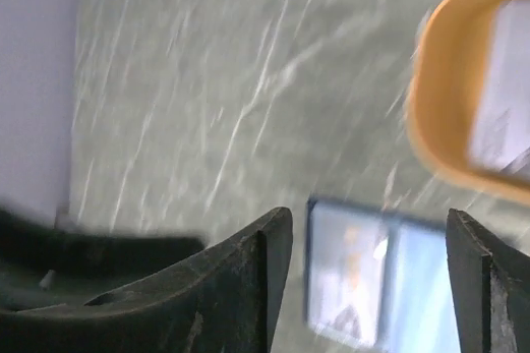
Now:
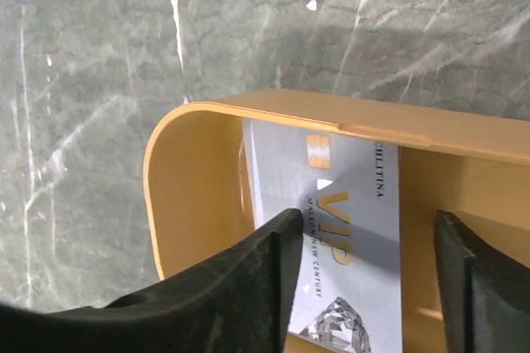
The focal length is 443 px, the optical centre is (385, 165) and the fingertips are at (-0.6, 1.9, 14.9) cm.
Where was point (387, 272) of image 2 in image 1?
out of view
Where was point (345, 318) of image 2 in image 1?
out of view
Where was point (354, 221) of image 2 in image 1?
out of view
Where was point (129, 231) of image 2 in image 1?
[335, 128]
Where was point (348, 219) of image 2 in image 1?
out of view
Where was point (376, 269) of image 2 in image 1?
out of view
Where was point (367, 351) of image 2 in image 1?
out of view
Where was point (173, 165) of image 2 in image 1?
[435, 47]
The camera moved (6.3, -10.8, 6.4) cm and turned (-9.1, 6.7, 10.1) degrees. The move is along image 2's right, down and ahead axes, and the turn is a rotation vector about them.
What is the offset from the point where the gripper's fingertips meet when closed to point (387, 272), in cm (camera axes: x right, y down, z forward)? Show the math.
Match in image 1: out of view, so can't triangulate
Depth ≈ 14.2 cm
Right of the camera = (x - centre x) × depth / focal length = (387 - 385) × 14.2 / 443 = 0.1 cm
Down from the camera = (y - centre y) × depth / focal length = (272 - 165) × 14.2 / 443 = 3.4 cm
Offset = (right, down, depth) - fingertips = (0.1, 3.4, 14.2) - (-0.6, 1.9, 14.9) = (0.7, 1.5, -0.7) cm
Between the fingers? yes
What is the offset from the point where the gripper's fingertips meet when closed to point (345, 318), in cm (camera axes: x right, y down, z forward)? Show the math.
Match in image 1: out of view, so can't triangulate
Depth ≈ 15.5 cm
Right of the camera = (x - centre x) × depth / focal length = (345 - 385) × 15.5 / 443 = -1.4 cm
Down from the camera = (y - centre y) × depth / focal length = (318 - 165) × 15.5 / 443 = 5.4 cm
Offset = (right, down, depth) - fingertips = (-1.4, 5.4, 15.5) - (-0.6, 1.9, 14.9) = (-0.8, 3.5, 0.6) cm
Between the fingers? no
